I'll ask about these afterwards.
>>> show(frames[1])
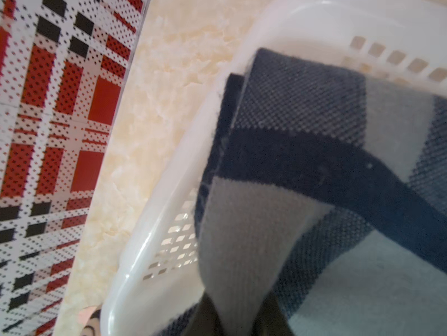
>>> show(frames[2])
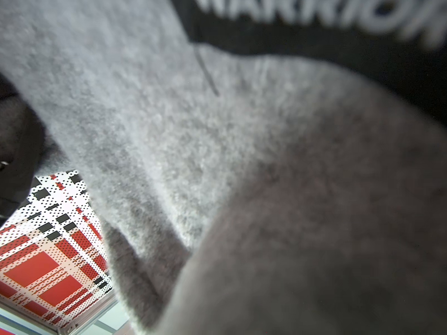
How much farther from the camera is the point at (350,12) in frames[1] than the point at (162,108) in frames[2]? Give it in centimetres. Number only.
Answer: 2.2
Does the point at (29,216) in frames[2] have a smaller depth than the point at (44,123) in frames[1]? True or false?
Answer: False.
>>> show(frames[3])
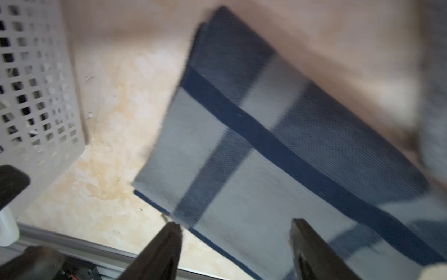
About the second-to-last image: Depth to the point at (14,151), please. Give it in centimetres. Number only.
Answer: 11.4
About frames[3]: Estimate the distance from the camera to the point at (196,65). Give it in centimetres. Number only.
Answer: 15.5
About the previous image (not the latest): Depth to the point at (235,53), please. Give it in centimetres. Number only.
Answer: 5.2
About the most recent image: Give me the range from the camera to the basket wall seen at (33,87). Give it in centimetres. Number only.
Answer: 17.7
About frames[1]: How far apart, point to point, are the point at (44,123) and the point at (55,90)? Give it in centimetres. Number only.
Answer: 4.6
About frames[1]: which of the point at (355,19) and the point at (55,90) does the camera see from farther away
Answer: point at (55,90)
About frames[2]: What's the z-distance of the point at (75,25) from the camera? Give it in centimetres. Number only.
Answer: 7.0
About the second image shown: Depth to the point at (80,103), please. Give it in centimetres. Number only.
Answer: 9.7
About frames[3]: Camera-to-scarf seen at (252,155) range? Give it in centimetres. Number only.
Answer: 17.0
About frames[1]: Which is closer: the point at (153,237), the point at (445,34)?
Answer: point at (445,34)
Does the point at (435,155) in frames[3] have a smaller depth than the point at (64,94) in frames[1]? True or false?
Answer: True.
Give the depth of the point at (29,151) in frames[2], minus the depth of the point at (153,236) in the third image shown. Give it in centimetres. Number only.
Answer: -17.5
